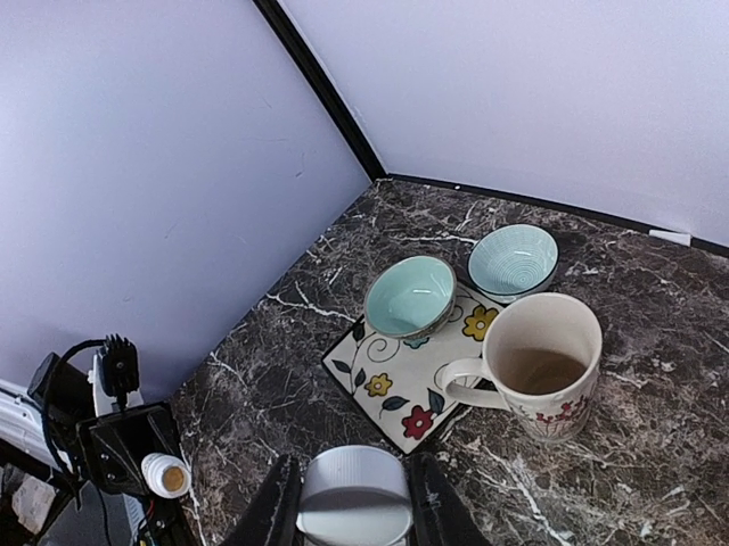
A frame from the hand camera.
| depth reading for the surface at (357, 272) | 65.8 cm. |
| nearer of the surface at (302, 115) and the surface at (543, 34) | The surface at (543, 34). |
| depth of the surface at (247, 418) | 55.4 cm. |
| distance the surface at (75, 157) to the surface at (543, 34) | 71.4 cm. |
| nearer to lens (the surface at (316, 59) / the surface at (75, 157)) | The surface at (75, 157). |
